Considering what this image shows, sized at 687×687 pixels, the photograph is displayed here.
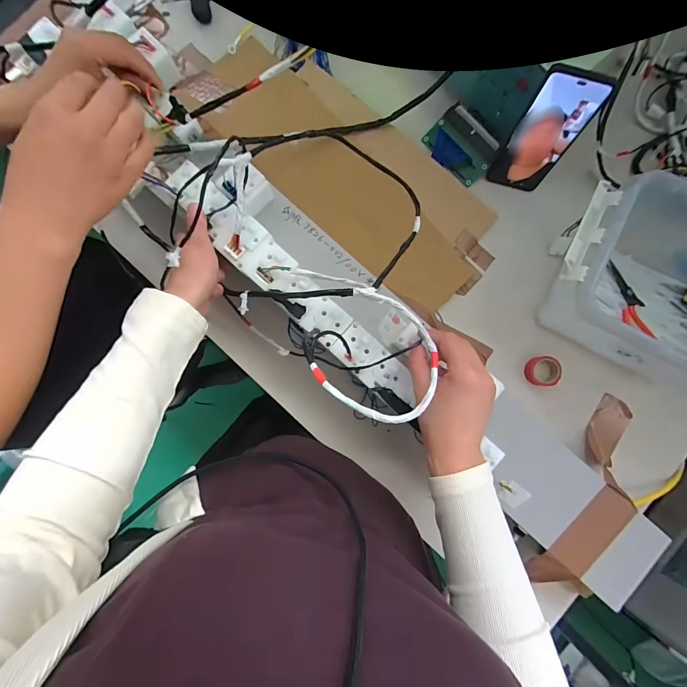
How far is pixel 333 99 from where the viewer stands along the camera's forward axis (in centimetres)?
54.3

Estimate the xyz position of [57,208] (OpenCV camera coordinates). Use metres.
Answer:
(-0.221, -0.104, 0.279)

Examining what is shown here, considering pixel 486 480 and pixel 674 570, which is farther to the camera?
pixel 674 570

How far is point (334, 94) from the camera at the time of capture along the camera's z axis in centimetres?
54.0

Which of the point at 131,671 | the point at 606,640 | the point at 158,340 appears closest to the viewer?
the point at 131,671

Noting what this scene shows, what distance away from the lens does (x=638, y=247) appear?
529 millimetres

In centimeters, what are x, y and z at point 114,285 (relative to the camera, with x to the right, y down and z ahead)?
(-28.1, -7.1, 44.2)

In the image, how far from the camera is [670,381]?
0.472 m

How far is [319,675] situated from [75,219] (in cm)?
34.6

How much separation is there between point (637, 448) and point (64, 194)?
742mm

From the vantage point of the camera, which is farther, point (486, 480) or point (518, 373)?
point (518, 373)

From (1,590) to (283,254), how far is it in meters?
0.347

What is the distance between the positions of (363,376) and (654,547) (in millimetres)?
405

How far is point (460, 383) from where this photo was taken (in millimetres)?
329

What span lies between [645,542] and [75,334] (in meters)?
0.720

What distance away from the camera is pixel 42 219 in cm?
27.6

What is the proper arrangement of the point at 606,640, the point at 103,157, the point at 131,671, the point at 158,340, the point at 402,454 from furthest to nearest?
the point at 606,640 > the point at 402,454 > the point at 158,340 > the point at 103,157 > the point at 131,671

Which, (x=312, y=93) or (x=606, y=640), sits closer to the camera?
(x=312, y=93)

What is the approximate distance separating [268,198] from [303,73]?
0.791 ft

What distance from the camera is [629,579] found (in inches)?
16.89

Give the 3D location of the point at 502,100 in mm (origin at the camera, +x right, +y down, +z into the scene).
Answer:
(226, -343, 509)

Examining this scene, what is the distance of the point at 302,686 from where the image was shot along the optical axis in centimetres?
15.8

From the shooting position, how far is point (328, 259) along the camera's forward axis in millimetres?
458
